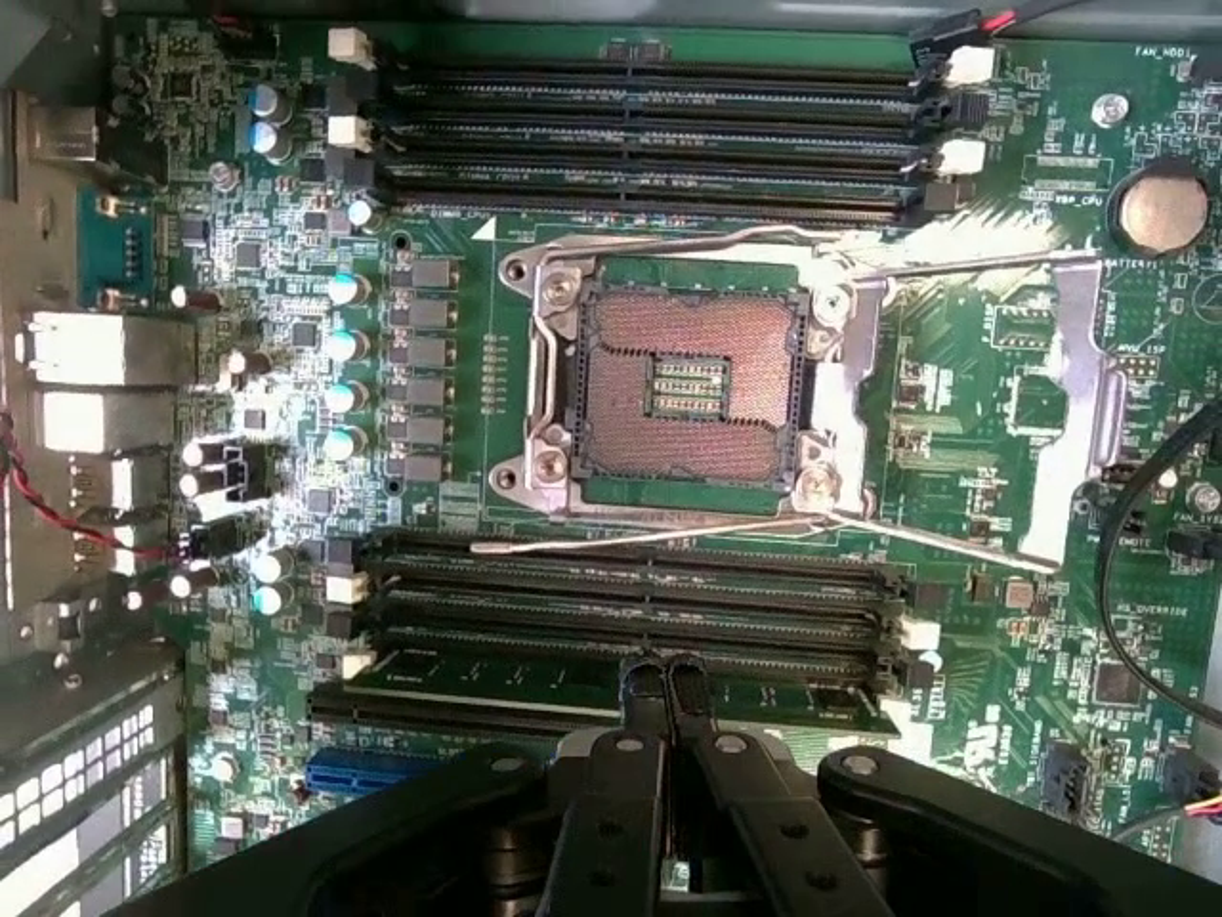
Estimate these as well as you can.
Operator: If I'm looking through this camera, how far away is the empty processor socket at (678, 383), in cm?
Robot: ~19.8 cm
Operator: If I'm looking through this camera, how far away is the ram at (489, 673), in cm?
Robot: ~19.5 cm
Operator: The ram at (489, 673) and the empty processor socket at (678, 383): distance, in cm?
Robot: ~9.0 cm
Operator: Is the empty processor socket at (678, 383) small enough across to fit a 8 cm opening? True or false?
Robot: true
